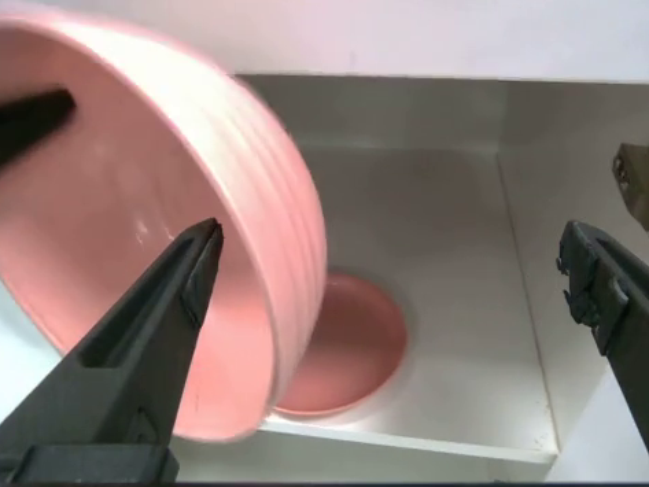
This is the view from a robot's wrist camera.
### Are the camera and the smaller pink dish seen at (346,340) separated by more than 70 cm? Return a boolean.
false

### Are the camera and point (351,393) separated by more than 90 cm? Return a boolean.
false

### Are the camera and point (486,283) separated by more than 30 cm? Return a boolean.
true

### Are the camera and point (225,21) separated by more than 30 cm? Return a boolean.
false

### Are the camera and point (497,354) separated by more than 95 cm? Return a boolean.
false

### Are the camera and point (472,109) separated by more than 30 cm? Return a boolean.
true

